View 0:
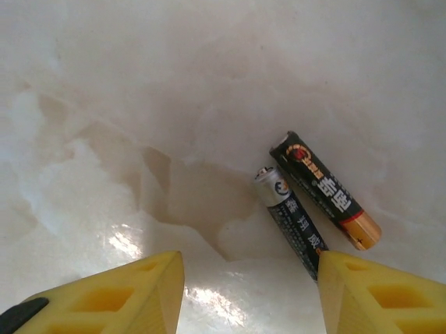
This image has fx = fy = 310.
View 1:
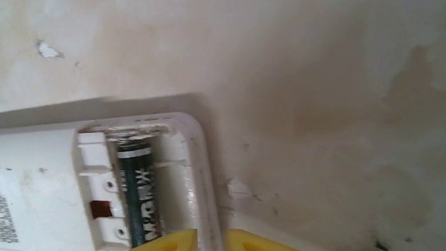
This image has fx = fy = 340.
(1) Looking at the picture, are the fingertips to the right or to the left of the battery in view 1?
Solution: right
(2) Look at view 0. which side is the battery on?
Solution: right
